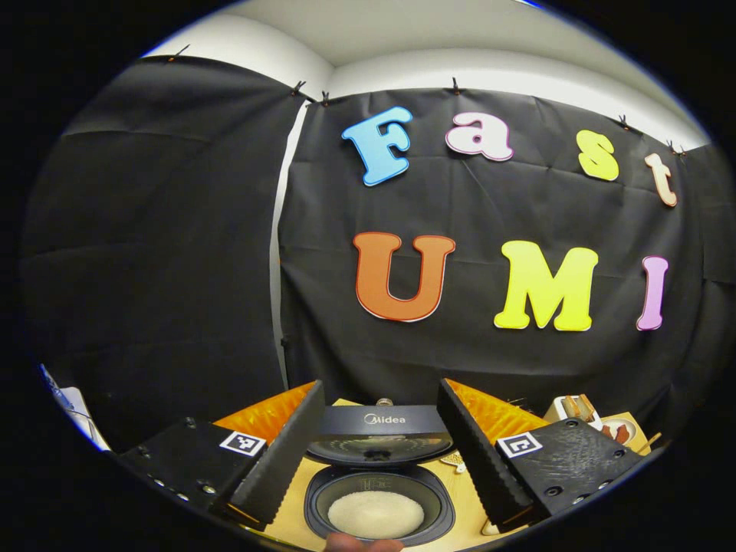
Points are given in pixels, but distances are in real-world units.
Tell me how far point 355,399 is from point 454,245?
2.267ft

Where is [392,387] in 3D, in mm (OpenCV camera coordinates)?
(72, 416, 725)

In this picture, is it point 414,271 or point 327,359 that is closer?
point 414,271

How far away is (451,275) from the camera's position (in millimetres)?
688

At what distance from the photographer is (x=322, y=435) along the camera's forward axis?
0.594 feet

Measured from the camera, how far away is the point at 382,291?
75.6 cm

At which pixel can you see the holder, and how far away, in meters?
[572,406], 0.351 meters

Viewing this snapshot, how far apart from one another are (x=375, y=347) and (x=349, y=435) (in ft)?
1.92

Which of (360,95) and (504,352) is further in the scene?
(360,95)

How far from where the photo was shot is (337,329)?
30.99 inches

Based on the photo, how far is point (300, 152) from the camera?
81.8cm

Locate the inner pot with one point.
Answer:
(377, 491)

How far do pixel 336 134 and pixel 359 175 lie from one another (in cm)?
24.3

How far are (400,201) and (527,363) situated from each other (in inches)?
27.85

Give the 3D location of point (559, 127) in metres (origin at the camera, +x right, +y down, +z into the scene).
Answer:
(0.651, -0.610, 0.498)

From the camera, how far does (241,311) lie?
704 millimetres

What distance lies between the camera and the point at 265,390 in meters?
0.76

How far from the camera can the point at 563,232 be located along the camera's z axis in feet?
1.82

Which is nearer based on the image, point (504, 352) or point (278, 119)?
point (504, 352)
